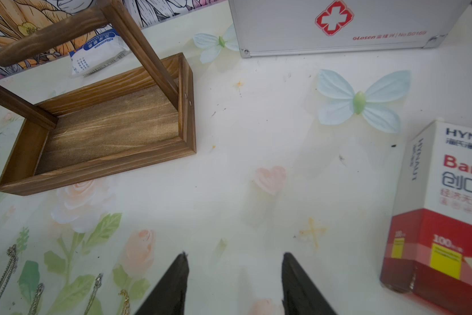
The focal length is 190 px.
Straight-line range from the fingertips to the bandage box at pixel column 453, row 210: 6 inches.
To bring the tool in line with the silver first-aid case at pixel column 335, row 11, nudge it right.
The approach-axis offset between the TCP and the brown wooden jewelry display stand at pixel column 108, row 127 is 10 inches.
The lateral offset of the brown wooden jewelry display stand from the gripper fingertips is 8 inches left.
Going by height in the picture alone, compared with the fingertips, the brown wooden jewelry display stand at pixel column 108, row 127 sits higher.
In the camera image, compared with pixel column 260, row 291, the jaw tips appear higher.
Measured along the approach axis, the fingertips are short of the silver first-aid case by 8 inches.
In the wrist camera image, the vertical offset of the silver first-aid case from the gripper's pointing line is 5 inches up.
